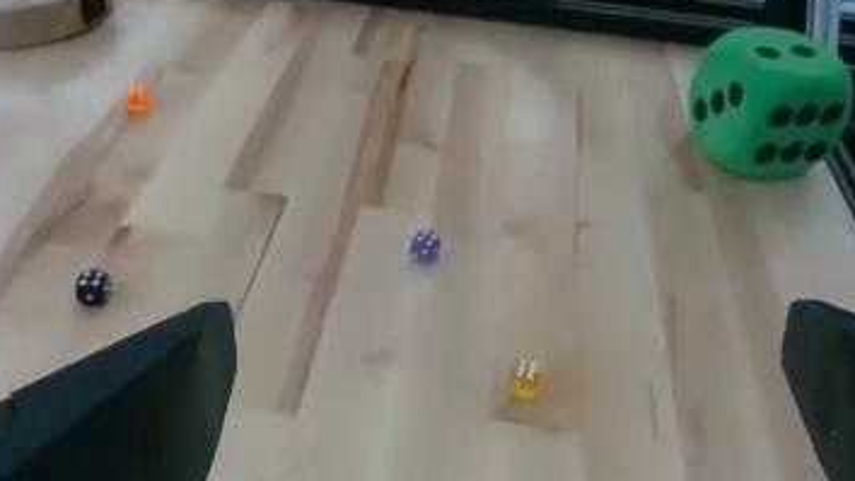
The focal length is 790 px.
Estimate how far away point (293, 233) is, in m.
0.45
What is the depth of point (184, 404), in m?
0.09
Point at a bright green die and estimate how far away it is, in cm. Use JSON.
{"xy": [774, 102], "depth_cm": 50.4}
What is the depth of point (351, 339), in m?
0.39
